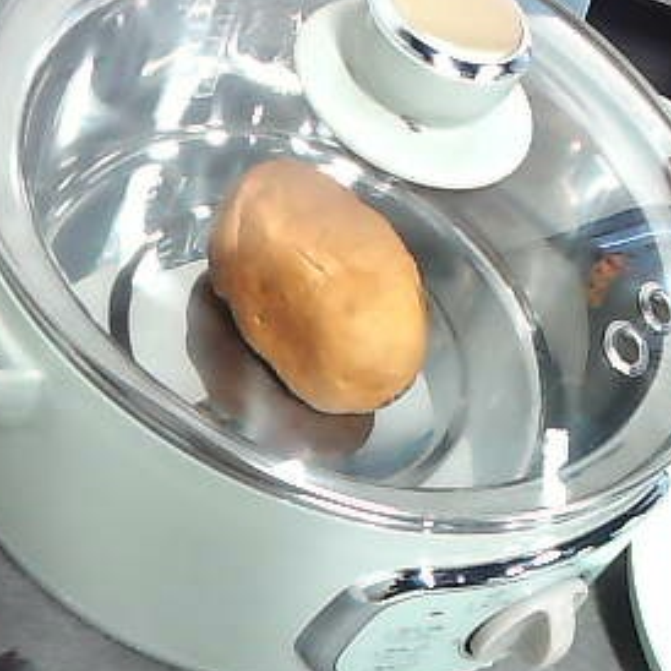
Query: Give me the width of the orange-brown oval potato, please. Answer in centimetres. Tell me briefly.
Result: roughly 8.6 centimetres
